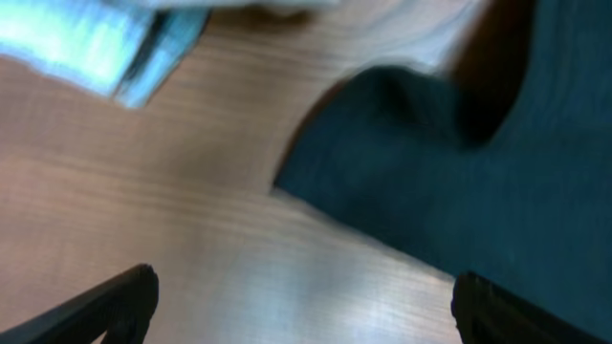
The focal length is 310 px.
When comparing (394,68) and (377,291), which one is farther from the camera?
(377,291)

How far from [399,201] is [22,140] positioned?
22.3 centimetres

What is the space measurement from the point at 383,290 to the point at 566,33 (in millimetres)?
166

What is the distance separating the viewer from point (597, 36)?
15.4 cm

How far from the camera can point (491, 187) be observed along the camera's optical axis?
17.0 cm

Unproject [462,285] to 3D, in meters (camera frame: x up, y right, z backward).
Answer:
(-0.033, 0.046, -0.091)

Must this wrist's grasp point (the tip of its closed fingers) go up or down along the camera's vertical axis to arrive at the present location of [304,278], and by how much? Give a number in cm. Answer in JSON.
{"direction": "down", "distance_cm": 2.9}

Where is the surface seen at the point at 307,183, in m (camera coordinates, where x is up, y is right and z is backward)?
(-0.006, 0.000, -0.176)

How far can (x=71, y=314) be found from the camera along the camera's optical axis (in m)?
0.06

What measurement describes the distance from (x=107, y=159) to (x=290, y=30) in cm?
12.8

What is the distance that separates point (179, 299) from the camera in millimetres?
193

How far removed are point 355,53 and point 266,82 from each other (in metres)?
0.05

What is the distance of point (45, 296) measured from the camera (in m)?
0.20

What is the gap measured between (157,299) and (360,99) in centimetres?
12.9

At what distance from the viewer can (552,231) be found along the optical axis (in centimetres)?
17.2

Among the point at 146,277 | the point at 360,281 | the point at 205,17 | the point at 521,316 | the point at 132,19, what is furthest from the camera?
the point at 360,281

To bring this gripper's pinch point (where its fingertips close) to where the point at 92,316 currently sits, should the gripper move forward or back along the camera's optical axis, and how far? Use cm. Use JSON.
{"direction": "back", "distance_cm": 2.8}

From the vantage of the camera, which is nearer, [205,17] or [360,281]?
[205,17]

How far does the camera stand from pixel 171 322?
196 millimetres

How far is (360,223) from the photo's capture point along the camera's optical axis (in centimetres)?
17.8

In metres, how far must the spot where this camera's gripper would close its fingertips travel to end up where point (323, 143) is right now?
0.09

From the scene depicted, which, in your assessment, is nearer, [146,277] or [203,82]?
[146,277]

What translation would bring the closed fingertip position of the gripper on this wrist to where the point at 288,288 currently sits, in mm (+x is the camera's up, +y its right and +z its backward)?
(-36, -10, -92)

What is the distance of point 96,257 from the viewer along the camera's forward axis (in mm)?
192

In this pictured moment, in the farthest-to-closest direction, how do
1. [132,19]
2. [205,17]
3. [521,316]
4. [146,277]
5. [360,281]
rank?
[360,281]
[205,17]
[132,19]
[146,277]
[521,316]

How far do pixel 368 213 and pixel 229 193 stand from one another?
0.08 m

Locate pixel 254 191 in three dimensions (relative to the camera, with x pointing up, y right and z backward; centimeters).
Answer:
(-1.1, -3.0, -17.8)
